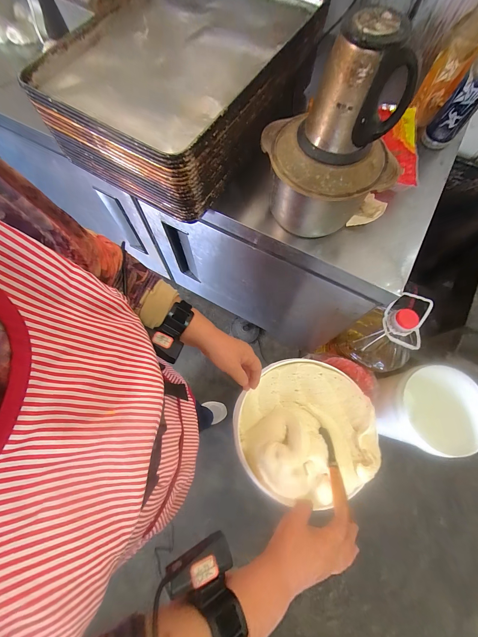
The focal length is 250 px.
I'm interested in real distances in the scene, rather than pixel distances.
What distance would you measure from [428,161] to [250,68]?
0.525 metres

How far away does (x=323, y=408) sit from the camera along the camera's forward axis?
0.571 m

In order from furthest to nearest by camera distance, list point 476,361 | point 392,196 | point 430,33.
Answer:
point 476,361, point 430,33, point 392,196

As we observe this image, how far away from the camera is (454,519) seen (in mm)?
1114

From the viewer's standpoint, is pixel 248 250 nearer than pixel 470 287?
Yes

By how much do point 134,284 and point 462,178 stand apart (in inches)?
52.01

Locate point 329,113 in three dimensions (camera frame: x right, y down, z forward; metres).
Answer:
(0.138, -0.313, 0.403)

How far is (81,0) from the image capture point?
600 millimetres

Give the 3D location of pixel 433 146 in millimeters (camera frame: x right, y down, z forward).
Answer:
(518, -457, 706)

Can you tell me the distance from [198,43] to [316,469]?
1.008 metres

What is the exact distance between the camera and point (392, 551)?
1096 millimetres

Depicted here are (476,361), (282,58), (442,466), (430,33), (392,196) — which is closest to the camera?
(282,58)

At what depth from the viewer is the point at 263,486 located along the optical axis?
513mm

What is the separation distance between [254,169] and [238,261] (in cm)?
23.8

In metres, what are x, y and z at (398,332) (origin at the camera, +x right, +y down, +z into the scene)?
(0.532, 0.051, 0.860)

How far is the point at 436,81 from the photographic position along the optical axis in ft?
2.075

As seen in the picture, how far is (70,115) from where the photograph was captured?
0.468 m

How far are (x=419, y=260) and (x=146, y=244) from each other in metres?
1.309

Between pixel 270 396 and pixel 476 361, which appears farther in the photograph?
pixel 476 361

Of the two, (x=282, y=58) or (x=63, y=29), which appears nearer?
(x=282, y=58)

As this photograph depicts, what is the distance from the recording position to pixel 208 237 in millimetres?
726

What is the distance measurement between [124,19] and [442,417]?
145.2 centimetres

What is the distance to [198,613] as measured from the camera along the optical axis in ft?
0.797
